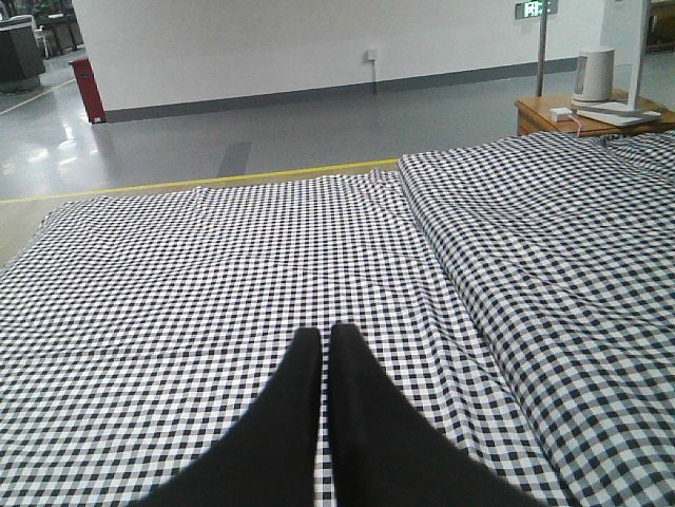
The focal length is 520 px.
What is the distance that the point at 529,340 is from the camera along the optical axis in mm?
682

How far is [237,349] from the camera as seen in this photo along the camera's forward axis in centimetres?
83.8

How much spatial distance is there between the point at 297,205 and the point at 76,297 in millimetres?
551

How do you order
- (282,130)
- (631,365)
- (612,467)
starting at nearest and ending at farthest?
(612,467) < (631,365) < (282,130)

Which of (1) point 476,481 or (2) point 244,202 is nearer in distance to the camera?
(1) point 476,481

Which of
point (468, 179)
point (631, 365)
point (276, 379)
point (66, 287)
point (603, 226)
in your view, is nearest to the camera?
point (276, 379)

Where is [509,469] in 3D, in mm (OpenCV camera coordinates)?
(208, 267, 593)

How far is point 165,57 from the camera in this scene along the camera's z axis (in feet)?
14.268

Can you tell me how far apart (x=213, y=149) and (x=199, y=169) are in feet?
1.314

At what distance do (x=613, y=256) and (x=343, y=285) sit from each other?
444 millimetres

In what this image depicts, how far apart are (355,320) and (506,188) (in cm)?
48.4

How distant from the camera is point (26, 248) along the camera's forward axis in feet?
4.262

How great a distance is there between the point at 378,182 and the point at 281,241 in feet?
1.229

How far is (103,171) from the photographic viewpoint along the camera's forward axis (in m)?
3.425

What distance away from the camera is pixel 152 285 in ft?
3.477

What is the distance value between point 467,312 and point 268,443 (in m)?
0.818

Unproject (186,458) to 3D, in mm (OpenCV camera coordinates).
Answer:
(-172, 282, 655)

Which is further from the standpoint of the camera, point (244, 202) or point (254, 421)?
point (244, 202)

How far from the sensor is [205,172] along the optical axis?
125.06 inches

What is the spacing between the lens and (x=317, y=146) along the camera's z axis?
337.8cm

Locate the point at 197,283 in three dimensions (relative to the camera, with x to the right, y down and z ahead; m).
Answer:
(-0.253, 0.103, 1.043)

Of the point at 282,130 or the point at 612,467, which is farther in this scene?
the point at 282,130

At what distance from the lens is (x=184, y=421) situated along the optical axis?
2.335 feet
